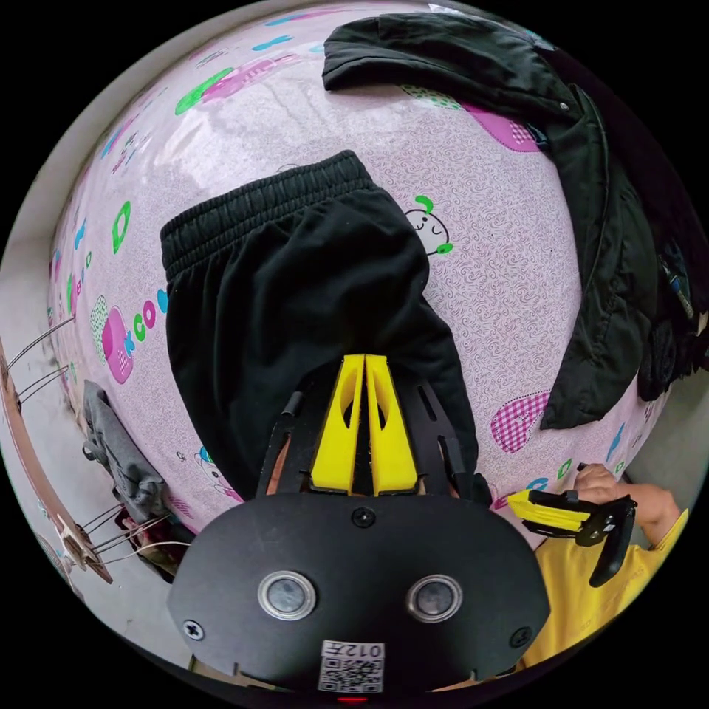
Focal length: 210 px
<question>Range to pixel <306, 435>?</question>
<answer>Roughly 7.6 cm from the viewpoint.</answer>
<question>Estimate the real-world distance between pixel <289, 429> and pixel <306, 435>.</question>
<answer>They're about 0.8 cm apart.</answer>
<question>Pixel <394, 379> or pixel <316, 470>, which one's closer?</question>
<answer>It looks like pixel <316, 470> is nearer.</answer>
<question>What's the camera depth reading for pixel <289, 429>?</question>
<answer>I'd estimate 7.8 cm.</answer>
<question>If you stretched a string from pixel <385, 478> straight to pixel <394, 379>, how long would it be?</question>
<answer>It comes to 5.0 cm.</answer>
